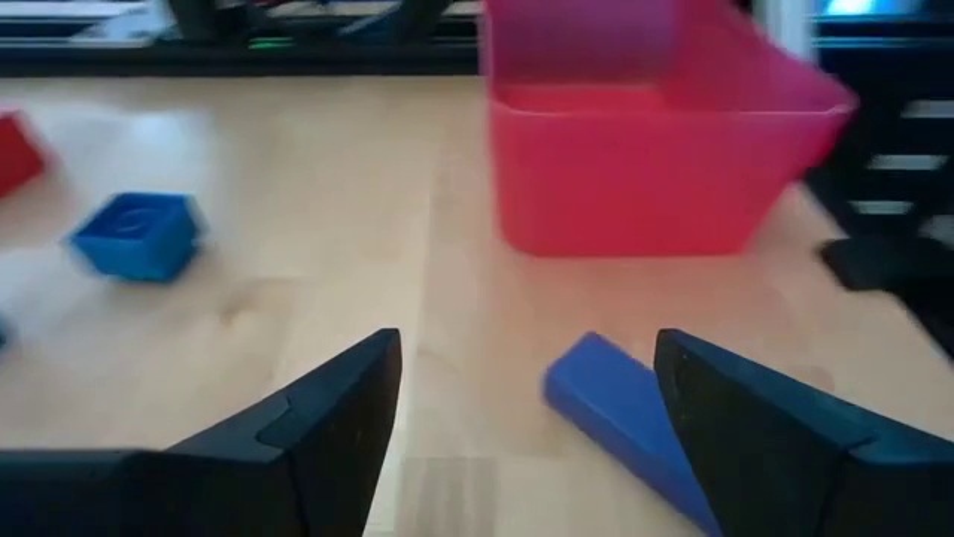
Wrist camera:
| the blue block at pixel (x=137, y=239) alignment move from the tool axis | left by 0.15 m; up by 0.00 m |
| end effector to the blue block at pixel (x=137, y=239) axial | 0.08 m |
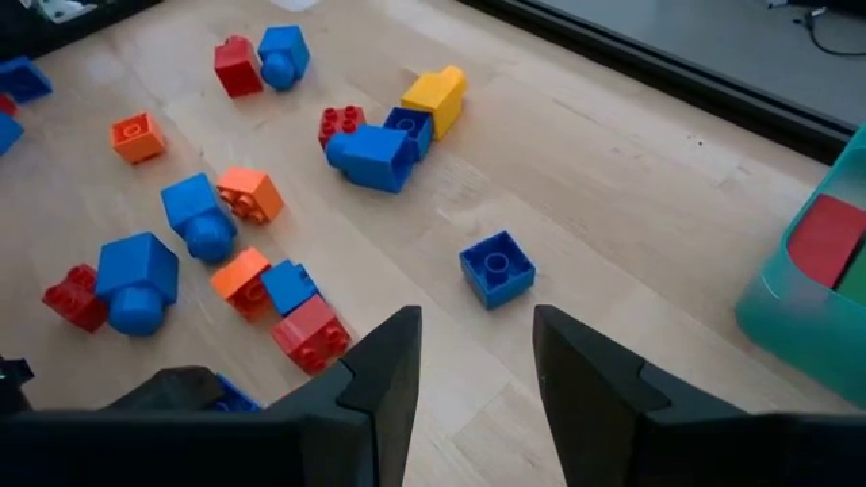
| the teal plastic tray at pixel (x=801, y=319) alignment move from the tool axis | right by 0.15 m; down by 0.04 m |
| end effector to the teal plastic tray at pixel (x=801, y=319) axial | 0.07 m |
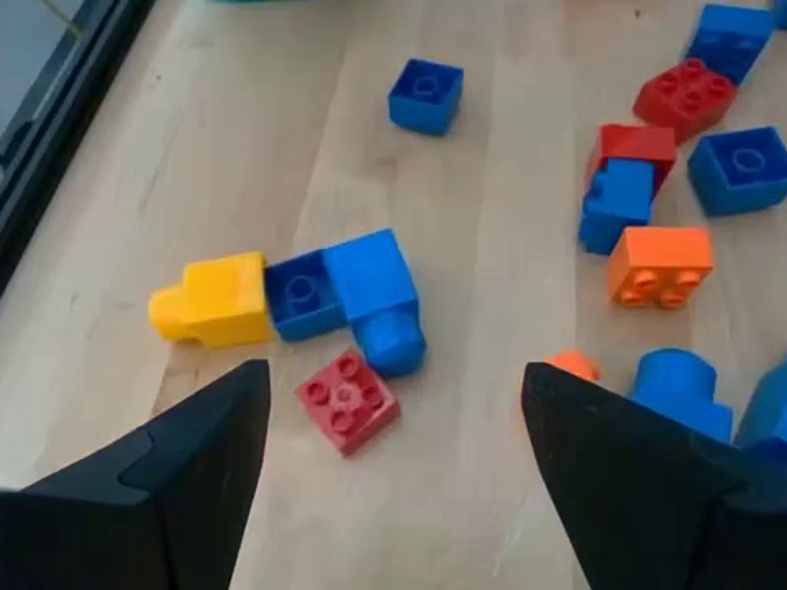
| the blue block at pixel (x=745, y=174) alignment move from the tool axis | right by 0.17 m; up by 0.03 m |
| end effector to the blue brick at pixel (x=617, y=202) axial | 0.13 m |
